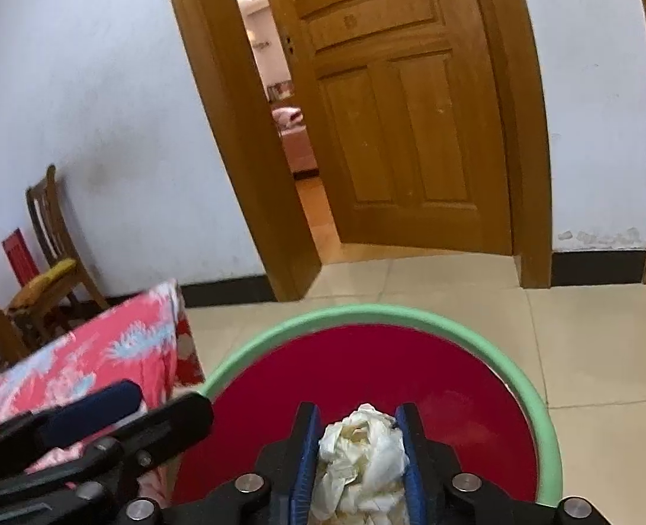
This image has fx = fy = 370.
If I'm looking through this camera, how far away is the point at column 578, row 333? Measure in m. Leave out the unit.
0.798

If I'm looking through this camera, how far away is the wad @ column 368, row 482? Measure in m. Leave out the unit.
0.083

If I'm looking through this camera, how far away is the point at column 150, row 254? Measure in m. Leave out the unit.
1.517

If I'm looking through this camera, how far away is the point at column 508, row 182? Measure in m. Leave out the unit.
1.081

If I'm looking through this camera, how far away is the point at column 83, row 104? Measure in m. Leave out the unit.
1.203

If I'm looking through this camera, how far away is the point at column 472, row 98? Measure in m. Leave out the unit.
1.024

